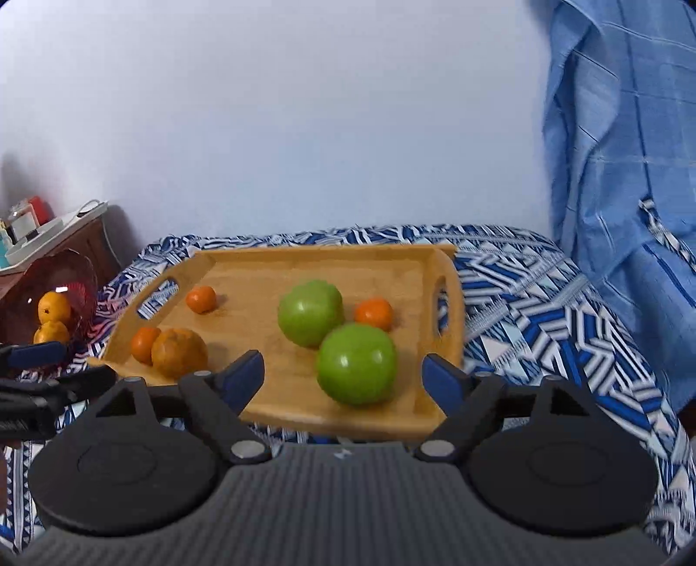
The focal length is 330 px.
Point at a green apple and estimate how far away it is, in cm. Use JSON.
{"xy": [356, 360], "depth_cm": 19.9}
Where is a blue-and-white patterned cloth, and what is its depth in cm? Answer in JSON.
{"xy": [537, 319], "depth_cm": 29.1}
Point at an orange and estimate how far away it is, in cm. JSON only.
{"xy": [141, 345], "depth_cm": 26.5}
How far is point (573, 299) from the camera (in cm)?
31.3
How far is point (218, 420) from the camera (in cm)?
6.7
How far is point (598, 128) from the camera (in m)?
0.32
